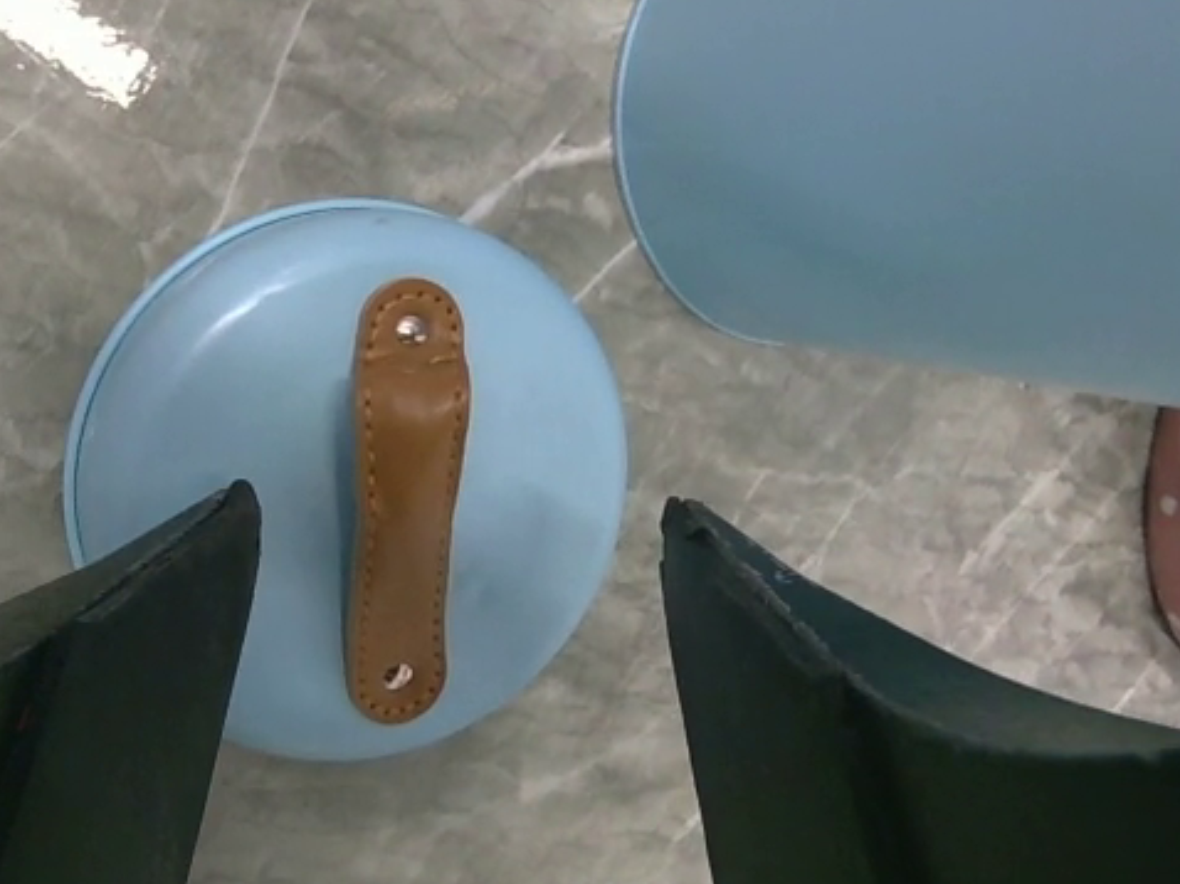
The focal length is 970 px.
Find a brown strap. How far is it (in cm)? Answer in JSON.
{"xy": [403, 497], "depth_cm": 16.1}
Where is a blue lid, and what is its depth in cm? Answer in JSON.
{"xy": [346, 480], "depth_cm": 16.4}
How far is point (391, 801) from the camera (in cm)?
21.6
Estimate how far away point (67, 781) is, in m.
0.09
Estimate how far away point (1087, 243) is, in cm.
12.4
